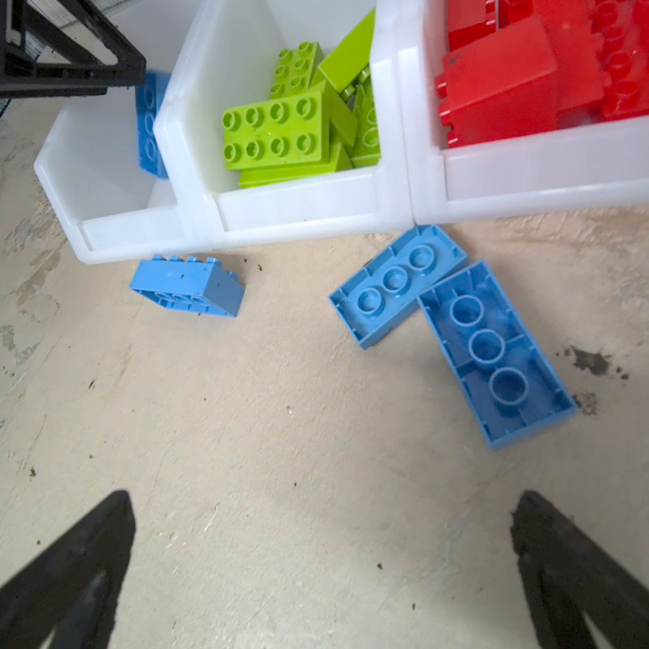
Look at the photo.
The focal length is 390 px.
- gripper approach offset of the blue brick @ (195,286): 13.6 centimetres
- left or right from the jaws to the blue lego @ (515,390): right
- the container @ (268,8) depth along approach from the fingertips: 26.3 centimetres
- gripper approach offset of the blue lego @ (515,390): 5.2 centimetres
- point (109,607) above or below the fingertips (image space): below
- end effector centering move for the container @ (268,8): left 3.5 centimetres, up 13.8 centimetres
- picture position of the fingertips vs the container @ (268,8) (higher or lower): lower
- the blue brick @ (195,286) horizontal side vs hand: left
